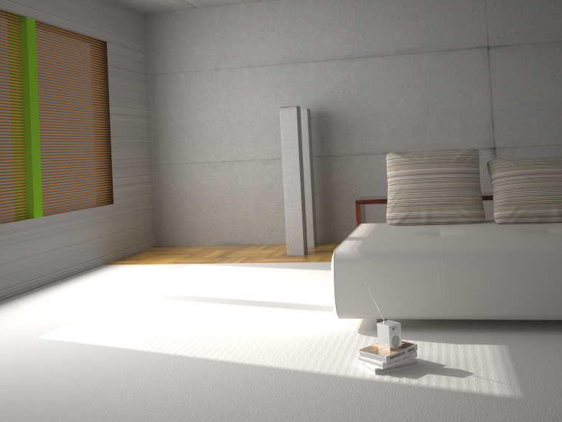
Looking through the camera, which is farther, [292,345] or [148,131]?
[148,131]

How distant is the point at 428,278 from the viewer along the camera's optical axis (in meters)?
4.07

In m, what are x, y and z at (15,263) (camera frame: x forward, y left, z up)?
(6.02, 2.41, -0.46)

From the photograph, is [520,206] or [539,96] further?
[539,96]

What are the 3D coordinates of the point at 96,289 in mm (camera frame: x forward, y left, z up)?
(6145, 1696, -708)

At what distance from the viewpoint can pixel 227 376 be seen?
3570 millimetres

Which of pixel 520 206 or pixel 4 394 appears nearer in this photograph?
pixel 4 394

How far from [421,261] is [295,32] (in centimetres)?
485

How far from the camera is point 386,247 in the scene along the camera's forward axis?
13.9ft

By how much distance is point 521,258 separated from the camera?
12.9 feet

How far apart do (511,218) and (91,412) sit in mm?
3357

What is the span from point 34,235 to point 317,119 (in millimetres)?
3642

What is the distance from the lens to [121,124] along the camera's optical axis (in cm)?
795

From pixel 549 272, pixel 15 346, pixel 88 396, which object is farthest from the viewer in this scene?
pixel 15 346

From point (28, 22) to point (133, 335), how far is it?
11.3 feet

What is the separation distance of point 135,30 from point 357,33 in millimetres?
2898

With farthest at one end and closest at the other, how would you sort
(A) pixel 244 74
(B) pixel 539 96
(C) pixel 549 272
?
(A) pixel 244 74 → (B) pixel 539 96 → (C) pixel 549 272

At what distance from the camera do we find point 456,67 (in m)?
7.68

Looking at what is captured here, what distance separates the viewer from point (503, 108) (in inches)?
299

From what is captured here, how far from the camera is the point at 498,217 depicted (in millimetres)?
5061

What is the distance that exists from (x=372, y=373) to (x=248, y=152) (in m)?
5.27

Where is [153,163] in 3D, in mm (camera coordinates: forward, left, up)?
(8754, 1721, 650)

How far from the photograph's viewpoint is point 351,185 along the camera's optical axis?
8133mm
